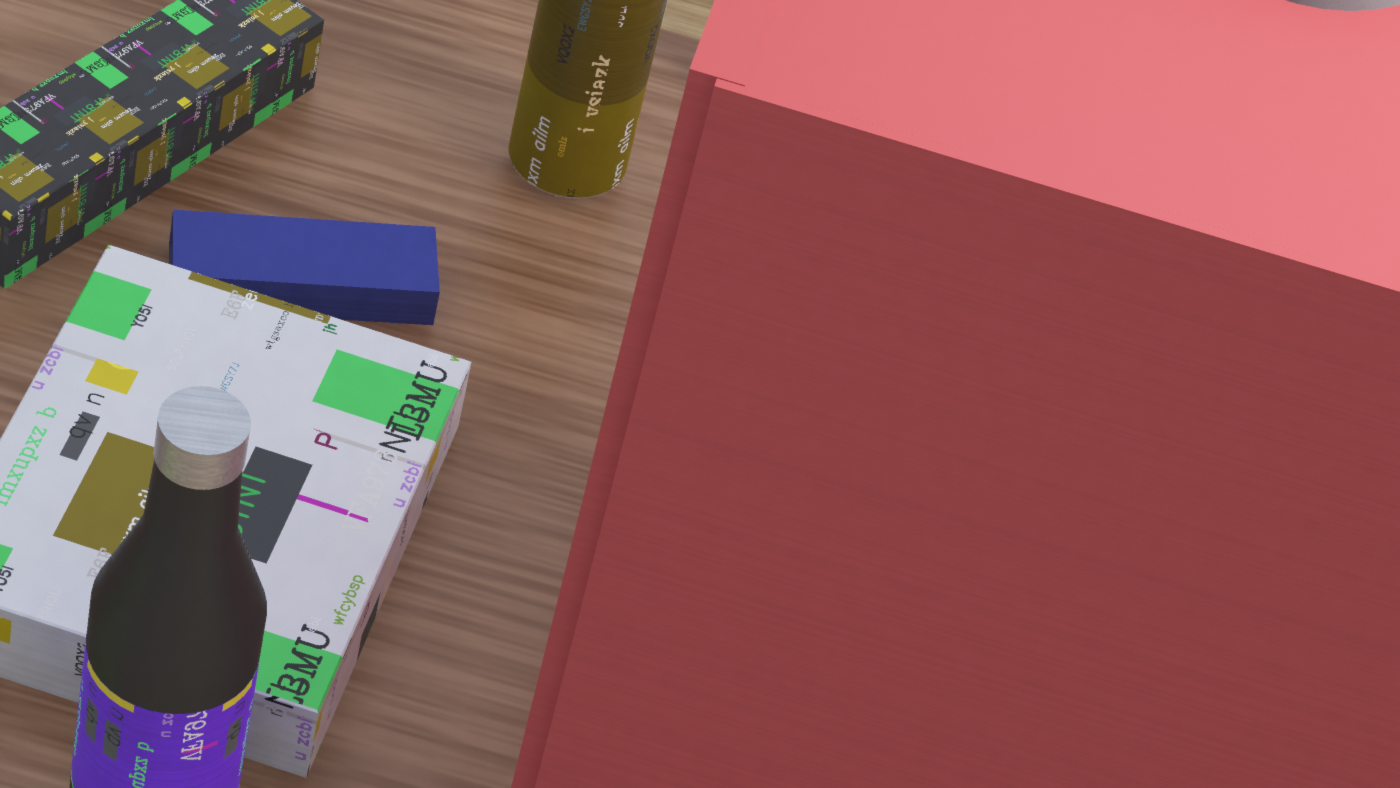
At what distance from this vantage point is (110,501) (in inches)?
57.38

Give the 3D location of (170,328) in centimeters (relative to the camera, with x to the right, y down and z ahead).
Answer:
(-21.1, -2.6, 152.4)

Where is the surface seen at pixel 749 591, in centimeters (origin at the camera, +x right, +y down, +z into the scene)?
(1.6, 6.4, 124.2)

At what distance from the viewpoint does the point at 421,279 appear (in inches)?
62.93

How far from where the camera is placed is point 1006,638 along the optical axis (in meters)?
1.23

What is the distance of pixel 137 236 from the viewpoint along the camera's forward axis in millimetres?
1613

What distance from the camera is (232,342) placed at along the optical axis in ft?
5.00

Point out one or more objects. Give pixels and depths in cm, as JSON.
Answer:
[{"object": "box", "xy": [303, 486], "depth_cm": 148.1}]

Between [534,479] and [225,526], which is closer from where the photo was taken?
[225,526]

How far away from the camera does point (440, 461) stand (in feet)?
5.08

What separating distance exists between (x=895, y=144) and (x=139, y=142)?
0.58m

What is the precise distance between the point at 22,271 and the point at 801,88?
569 mm

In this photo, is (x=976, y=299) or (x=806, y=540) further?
(x=806, y=540)

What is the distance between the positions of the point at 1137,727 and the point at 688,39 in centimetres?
60.5

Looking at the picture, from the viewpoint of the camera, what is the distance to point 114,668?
1294 millimetres

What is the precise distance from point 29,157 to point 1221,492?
2.003 ft

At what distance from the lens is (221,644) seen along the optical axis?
128.6 cm

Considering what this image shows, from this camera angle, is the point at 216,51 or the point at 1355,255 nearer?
the point at 1355,255
